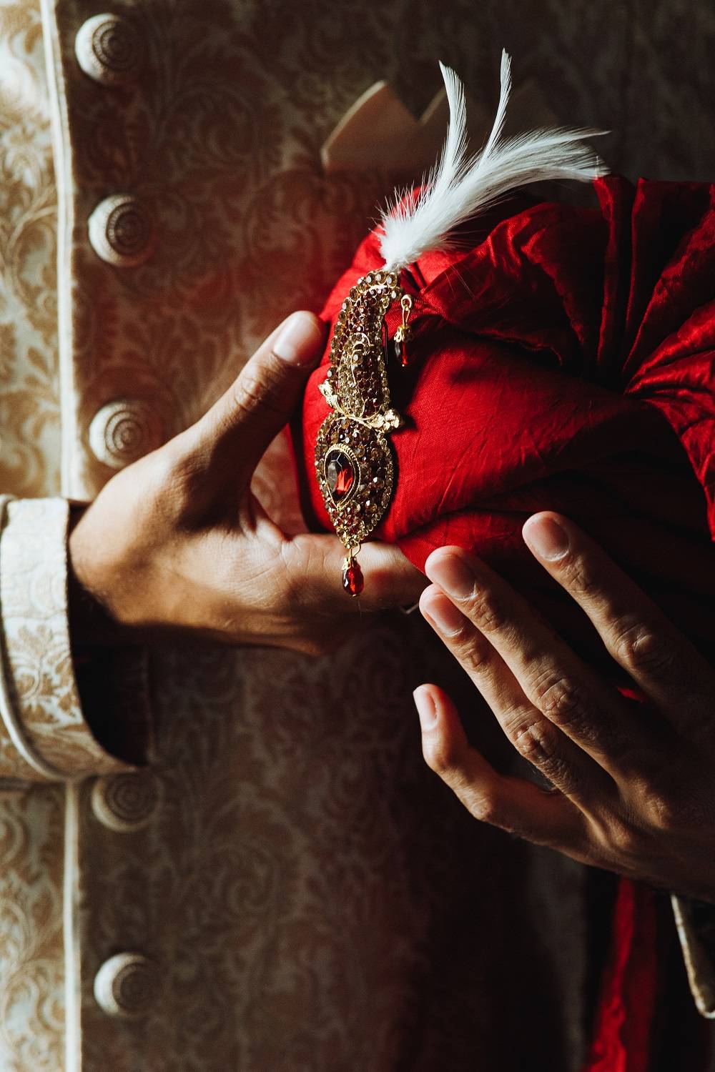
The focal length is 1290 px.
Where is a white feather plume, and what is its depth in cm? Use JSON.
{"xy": [478, 175], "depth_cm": 45.8}
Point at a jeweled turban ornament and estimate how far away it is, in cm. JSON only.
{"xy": [375, 291], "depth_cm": 46.7}
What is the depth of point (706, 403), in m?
0.407
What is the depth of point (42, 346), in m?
0.605
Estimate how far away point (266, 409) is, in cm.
51.7
